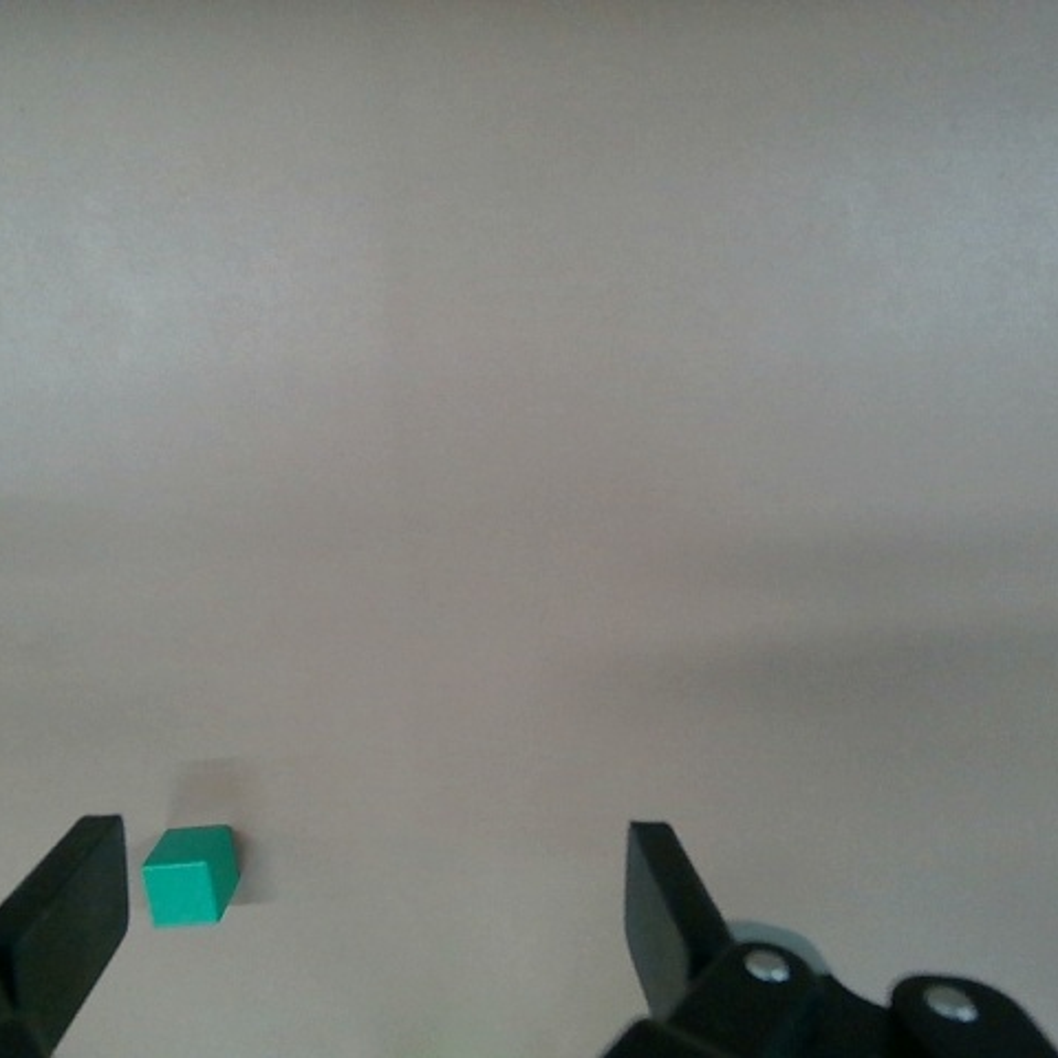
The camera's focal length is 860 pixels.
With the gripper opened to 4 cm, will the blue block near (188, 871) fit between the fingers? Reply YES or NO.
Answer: NO.
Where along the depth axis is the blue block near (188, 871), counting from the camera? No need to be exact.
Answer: Looks like 58 cm.
